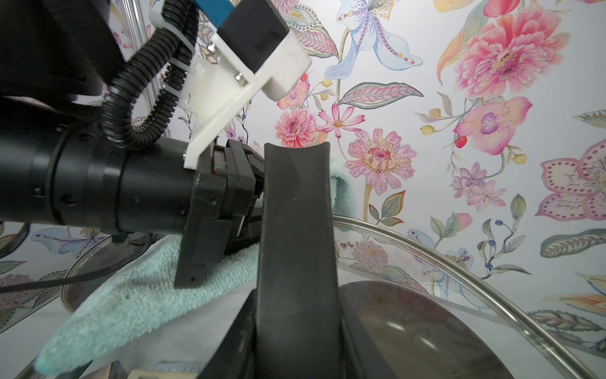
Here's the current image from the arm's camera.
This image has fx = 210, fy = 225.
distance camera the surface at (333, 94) Maybe 48.5 cm.
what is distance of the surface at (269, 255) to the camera It's about 8.2 cm away.
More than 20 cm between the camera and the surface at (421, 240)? Yes.
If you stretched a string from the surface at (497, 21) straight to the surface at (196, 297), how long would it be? 53.2 cm
